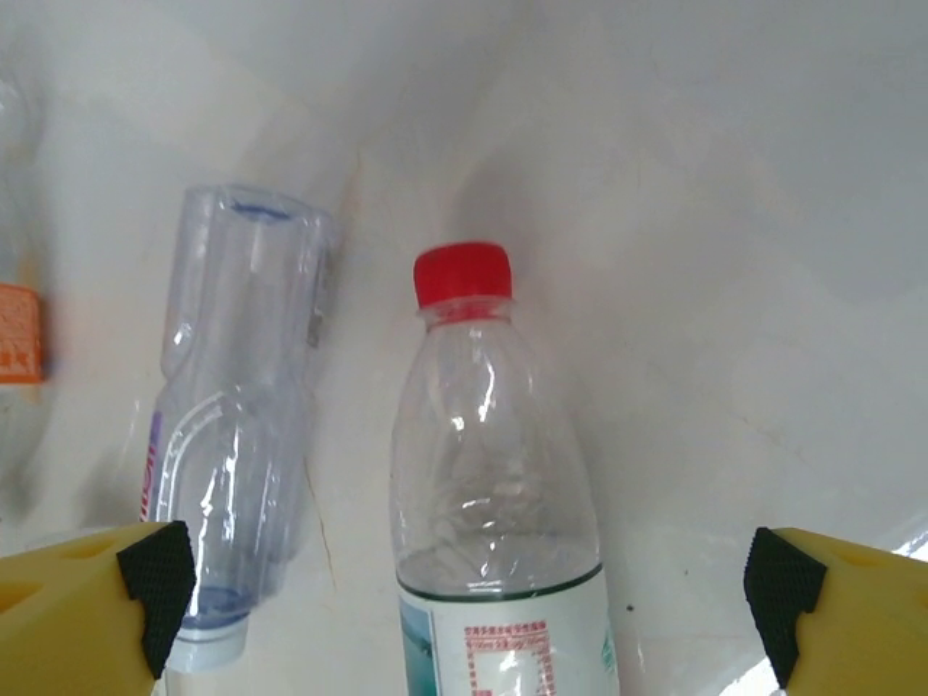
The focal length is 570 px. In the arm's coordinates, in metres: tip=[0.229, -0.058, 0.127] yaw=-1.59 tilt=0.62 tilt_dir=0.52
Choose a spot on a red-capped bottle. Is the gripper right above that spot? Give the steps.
Red-capped bottle: at (493, 495)
Spot straight below the gripper: (569, 469)
Gap right in the picture ≈ -0.019 m
Gap up in the picture ≈ -0.006 m
Picture right, in the arm's axes = (cos(yaw), sin(yaw)) = (cos(-1.59), sin(-1.59)) = (-0.019, -1.000)
Picture up, in the arm's axes = (-sin(yaw), cos(yaw)) = (1.000, -0.019)
Move = gap right * picture right + gap up * picture up = -0.019 * (-0.019, -1.000) + (-0.006) * (1.000, -0.019) = (-0.006, 0.019) m
Target = tip + move = (0.229, -0.058) + (-0.006, 0.019) = (0.223, -0.039) m
Distance to move = sqrt((-0.006)^2 + 0.019^2) = 0.01992 m
Lined up (within 0.02 m)? 0.01992 < 0.02, so yes
